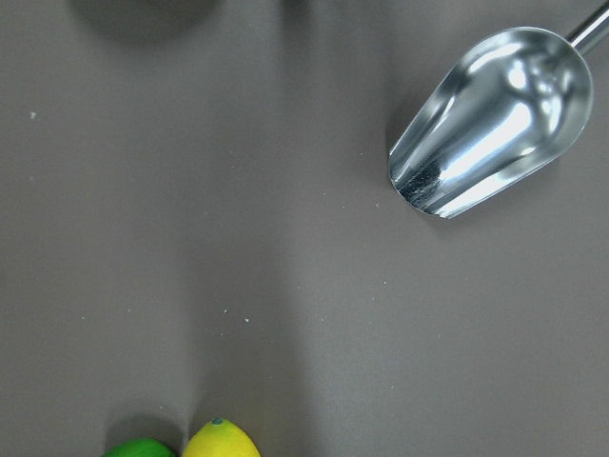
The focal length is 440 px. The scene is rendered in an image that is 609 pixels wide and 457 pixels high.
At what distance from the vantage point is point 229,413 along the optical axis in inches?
14.62

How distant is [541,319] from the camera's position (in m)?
0.350

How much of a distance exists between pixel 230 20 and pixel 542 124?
249mm

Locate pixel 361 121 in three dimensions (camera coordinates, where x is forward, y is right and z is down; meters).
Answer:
(0.348, 0.044, -0.084)

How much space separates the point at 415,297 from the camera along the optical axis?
35.5cm

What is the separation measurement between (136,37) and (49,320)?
0.248 m

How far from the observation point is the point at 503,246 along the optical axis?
348 millimetres

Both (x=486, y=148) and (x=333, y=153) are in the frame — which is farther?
(x=333, y=153)

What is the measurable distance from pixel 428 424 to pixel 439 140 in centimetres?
22.9

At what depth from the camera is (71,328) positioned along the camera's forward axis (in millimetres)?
376

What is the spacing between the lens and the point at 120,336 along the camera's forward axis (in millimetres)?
373

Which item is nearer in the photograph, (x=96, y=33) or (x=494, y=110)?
(x=494, y=110)

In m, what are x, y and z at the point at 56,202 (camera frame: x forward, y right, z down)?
(0.369, -0.209, -0.021)

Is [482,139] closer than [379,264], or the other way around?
[482,139]

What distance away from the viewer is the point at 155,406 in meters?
0.375

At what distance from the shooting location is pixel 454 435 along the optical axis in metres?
0.361

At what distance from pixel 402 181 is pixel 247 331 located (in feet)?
0.576

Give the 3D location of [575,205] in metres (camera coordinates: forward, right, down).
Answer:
(0.342, 0.210, -0.017)

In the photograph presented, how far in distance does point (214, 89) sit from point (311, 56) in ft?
0.268

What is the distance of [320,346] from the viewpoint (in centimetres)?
36.2

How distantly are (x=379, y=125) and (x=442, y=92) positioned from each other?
5.3 centimetres
